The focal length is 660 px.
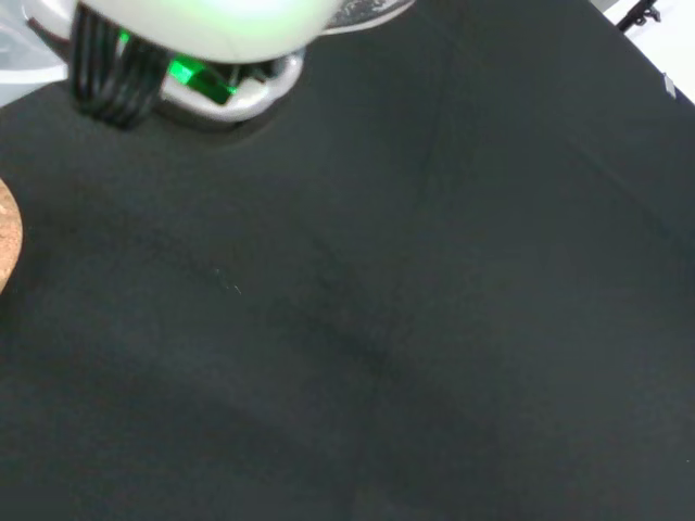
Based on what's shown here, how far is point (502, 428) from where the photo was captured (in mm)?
430

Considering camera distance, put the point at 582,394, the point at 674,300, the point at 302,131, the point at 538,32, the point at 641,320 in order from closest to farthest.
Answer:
the point at 302,131 < the point at 582,394 < the point at 641,320 < the point at 674,300 < the point at 538,32

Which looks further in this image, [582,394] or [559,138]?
[559,138]

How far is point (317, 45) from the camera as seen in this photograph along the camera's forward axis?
49.1 cm

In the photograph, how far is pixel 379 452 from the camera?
36.4 cm

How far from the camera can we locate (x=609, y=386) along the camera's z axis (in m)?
0.523

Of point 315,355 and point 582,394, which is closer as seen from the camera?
point 315,355

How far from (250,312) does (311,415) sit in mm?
63

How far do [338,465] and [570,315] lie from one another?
0.884 ft

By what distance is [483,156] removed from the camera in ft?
1.840

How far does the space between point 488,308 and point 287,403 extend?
0.191 metres

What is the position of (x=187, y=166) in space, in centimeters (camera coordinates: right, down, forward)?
(-9.1, -5.3, 37.1)

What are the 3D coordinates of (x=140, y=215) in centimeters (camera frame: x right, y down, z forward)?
(-10.7, -2.4, 34.0)

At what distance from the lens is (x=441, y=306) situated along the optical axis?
1.465ft

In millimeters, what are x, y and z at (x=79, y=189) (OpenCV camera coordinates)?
(-132, -35, 327)

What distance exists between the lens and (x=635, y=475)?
1.615ft

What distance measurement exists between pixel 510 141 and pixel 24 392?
458 mm

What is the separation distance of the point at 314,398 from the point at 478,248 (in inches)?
8.04

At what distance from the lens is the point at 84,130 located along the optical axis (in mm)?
342

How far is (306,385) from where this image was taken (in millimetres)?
355

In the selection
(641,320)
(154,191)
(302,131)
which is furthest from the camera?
(641,320)

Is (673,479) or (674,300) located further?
(674,300)

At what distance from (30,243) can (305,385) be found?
0.151m
